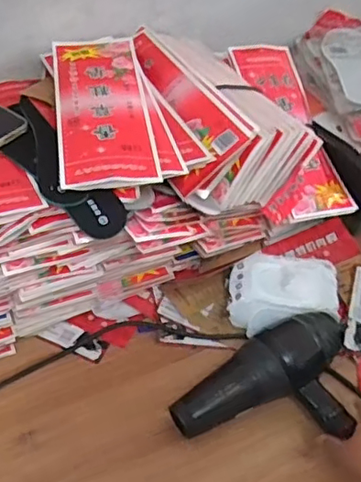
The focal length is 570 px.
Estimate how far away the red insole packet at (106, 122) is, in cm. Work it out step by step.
Endpoints: (106, 37), (106, 187)
Real span ≈ 19.9 cm
Span in the image = 187 - 37 = 150 px
Depth = focal length × real span / span in the image = 570 × 19.9 / 150 = 75.6 cm
